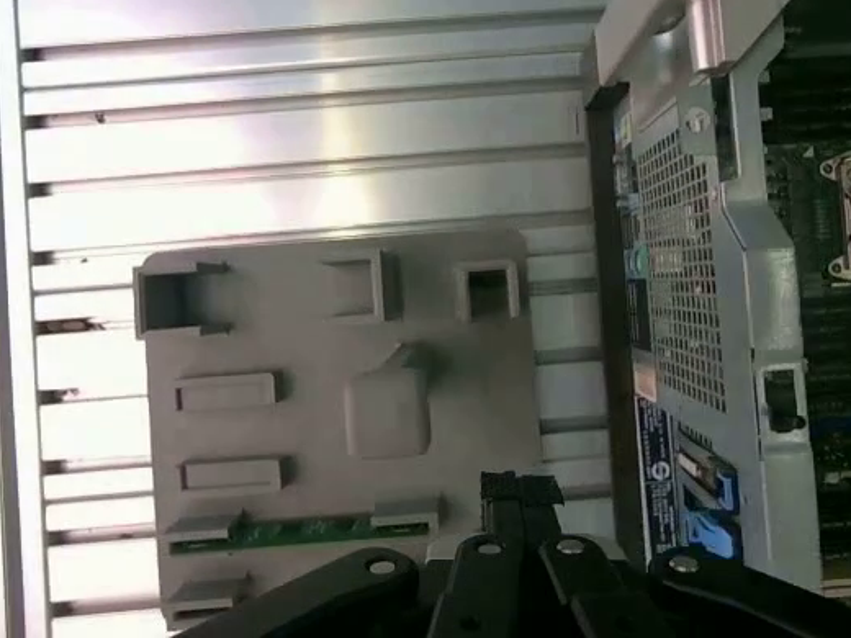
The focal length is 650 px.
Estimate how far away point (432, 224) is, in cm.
37.4
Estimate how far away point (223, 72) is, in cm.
37.5
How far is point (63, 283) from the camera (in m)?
0.369
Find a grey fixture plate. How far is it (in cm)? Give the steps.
Location: (308, 345)
Edges: (151, 437), (538, 404)
Apparent span = sqrt((538 - 151)**2 + (437 - 404)**2) = 388 px
Real span ~ 21.6 cm
Distance from the camera = focal length * real span / apparent span = 650 * 21.6 / 388 = 36.2 cm
